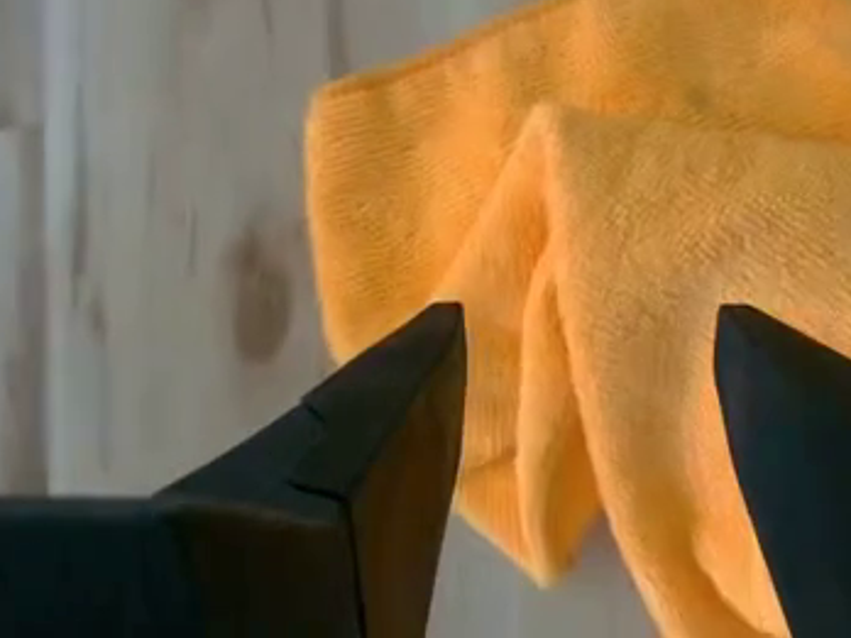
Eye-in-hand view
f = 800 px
tool tip to the orange towel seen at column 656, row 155 along axis: 2.7in.
fingertip line-up move for the orange towel: Right 0.7in and up 0.3in.
